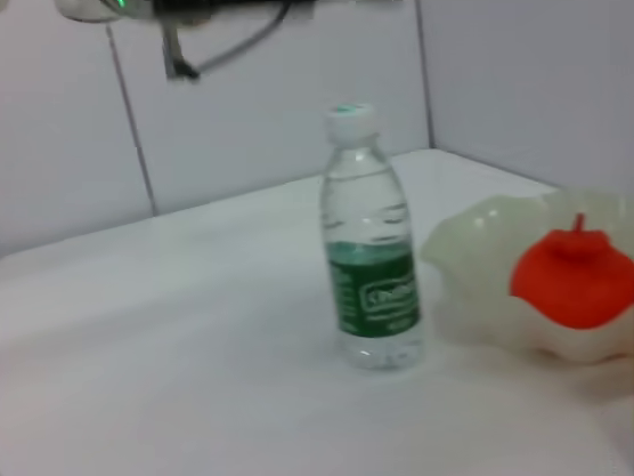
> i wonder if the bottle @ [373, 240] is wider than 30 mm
yes
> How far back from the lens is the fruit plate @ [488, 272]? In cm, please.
Along the camera's viewing axis, the fruit plate @ [488, 272] is 54.8 cm out.
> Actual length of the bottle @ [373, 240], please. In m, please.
The true length of the bottle @ [373, 240], not its pixel size, is 0.178 m.
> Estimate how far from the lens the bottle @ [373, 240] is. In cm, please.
Looking through the camera, the bottle @ [373, 240] is about 43.8 cm away.
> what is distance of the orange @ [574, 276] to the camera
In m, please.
From the lens, the orange @ [574, 276] is about 0.449 m away.
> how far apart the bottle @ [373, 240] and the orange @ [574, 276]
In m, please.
Measured in 3D, the distance from the bottle @ [373, 240] to the orange @ [574, 276] is 0.133 m.
